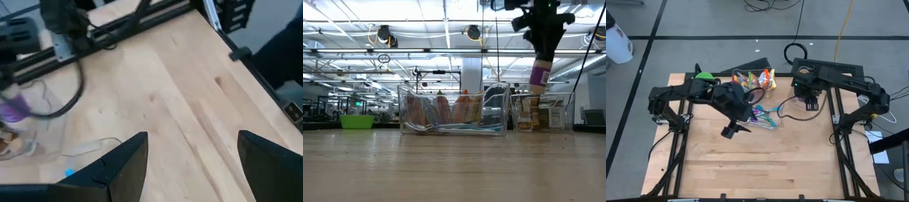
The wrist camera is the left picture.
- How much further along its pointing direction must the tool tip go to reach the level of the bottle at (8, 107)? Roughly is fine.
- 10 in more.
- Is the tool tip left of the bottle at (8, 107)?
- No
